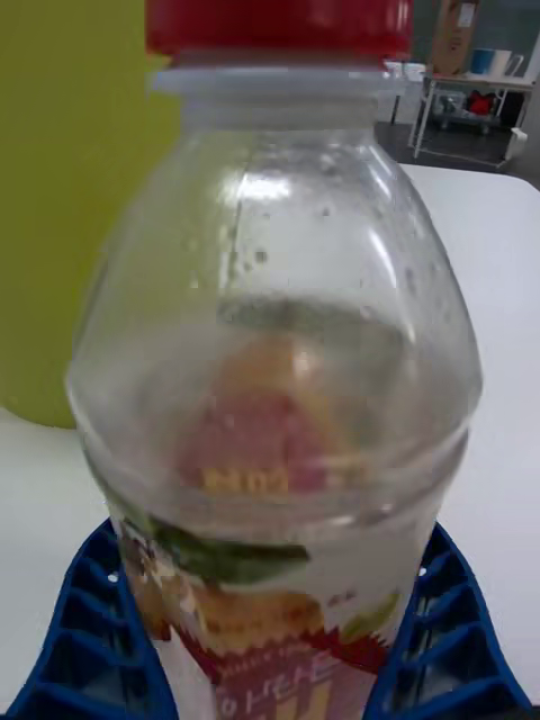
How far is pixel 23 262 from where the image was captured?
18.6 centimetres

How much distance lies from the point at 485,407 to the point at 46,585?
0.860ft

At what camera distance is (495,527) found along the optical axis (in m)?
0.214

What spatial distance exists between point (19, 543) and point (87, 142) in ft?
0.570

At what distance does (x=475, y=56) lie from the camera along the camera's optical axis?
343.8cm

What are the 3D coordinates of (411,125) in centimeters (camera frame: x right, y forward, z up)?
(148.5, 445.7, 242.4)

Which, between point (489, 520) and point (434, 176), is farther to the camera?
point (434, 176)

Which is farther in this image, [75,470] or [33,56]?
[75,470]

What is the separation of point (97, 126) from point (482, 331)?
31.4 cm

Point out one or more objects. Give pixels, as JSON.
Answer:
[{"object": "plastic bottle", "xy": [271, 383]}]

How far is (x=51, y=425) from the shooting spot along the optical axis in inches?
10.22

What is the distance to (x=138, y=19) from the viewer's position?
0.463 feet

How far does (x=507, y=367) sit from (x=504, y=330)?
0.054 metres

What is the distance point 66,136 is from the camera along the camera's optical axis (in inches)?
6.15

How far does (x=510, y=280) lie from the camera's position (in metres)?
0.432

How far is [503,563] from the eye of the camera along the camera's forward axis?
200mm

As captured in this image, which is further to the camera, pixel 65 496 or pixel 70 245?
pixel 65 496

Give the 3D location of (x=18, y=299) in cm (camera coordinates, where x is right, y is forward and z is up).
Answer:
(-11.2, 19.9, 2.9)
